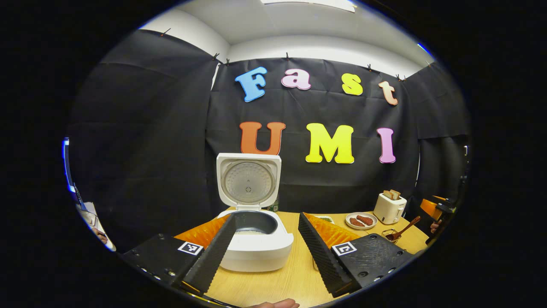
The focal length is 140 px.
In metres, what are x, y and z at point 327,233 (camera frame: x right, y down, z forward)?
(0.046, 0.074, 0.089)

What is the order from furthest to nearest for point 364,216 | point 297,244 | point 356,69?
1. point 356,69
2. point 364,216
3. point 297,244

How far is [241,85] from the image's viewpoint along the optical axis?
94.7 centimetres

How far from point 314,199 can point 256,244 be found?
2.244ft

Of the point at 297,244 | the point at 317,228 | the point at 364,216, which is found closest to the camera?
the point at 317,228

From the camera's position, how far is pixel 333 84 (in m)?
0.845

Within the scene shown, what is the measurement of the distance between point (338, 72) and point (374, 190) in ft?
3.566

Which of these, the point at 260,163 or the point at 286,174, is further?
the point at 286,174

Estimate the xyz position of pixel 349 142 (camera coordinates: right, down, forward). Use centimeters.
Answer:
(53.0, -9.8, 82.8)

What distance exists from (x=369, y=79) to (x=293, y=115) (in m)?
0.828

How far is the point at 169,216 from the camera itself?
1.969 ft

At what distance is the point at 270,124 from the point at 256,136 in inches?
5.25

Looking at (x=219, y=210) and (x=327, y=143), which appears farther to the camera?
(x=219, y=210)

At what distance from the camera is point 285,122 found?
90.8cm

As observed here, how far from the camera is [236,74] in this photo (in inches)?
37.38

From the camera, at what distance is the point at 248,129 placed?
0.935 m

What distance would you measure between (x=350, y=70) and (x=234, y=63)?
1.034m

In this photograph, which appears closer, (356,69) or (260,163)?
(260,163)

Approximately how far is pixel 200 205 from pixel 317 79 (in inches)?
55.49

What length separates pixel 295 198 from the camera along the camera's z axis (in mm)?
871

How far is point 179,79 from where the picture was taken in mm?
613

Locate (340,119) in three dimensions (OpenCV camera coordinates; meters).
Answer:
(0.476, -0.288, 0.845)

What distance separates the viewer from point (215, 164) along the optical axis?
952mm
